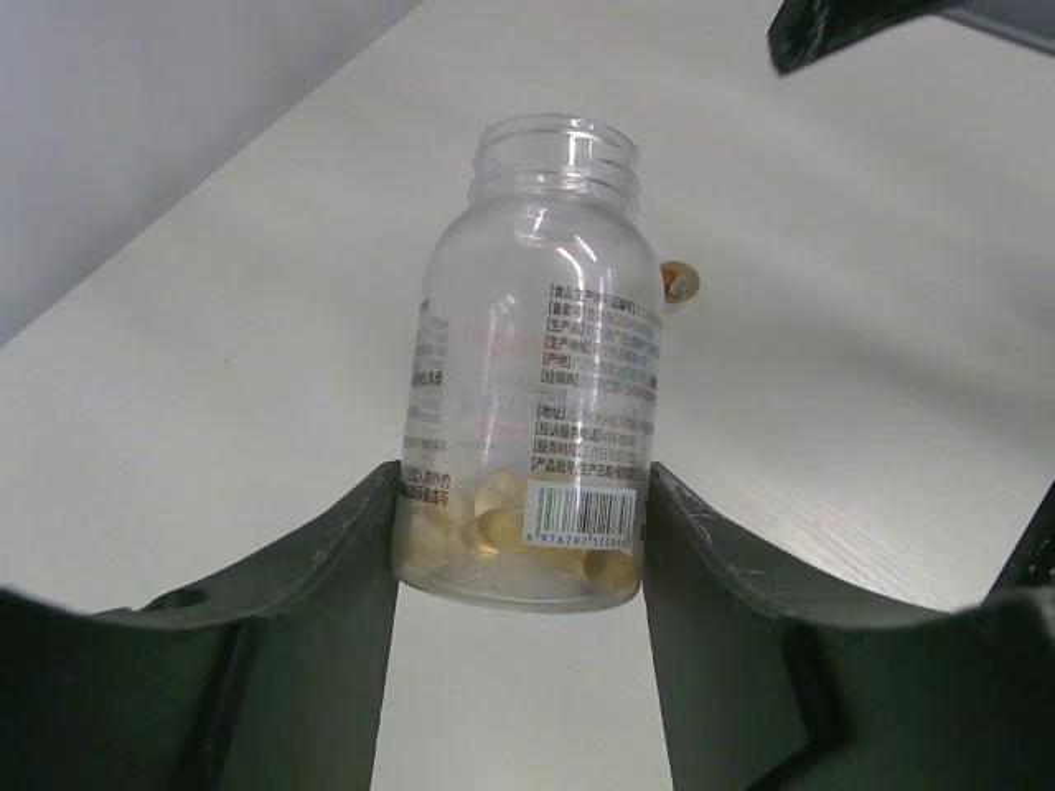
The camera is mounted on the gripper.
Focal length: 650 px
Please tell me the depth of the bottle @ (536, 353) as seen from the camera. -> 12.0 cm.
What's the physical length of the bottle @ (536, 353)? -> That's around 9.6 cm.
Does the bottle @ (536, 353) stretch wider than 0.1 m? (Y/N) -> N
